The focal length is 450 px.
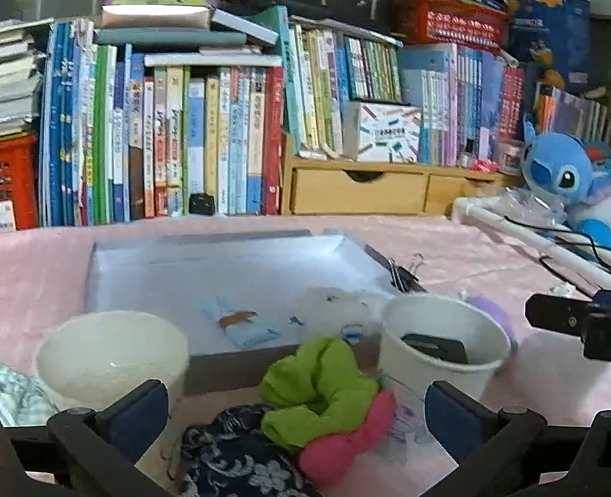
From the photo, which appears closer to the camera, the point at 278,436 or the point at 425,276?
the point at 278,436

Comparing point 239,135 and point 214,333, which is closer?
point 214,333

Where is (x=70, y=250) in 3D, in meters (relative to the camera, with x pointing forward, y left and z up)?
(0.499, 0.288, 0.001)

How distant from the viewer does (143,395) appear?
110mm

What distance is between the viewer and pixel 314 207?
0.70m

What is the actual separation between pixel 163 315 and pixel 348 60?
545 mm

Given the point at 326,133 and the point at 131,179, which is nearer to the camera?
the point at 131,179

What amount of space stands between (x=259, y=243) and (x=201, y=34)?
1.077 ft

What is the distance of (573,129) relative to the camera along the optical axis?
31.32 inches

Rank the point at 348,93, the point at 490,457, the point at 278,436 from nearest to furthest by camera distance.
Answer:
the point at 490,457 < the point at 278,436 < the point at 348,93

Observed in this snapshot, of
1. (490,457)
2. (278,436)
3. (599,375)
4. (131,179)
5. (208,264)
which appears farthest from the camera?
(131,179)

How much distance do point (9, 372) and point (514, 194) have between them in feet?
2.31

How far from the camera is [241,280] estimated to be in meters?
0.46

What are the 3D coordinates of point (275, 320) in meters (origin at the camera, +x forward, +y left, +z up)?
(0.382, 0.026, -0.062)

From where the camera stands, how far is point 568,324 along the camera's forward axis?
192 millimetres

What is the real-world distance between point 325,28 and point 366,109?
157 millimetres

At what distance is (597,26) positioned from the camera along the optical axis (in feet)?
2.65

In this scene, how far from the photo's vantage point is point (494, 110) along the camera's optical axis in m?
0.81

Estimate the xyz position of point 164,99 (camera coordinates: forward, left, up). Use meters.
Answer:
(0.607, 0.204, 0.220)

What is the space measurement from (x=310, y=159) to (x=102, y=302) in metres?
0.41

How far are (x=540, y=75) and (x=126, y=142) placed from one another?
79.2 cm

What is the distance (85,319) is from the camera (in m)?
0.21

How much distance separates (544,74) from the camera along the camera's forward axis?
783mm
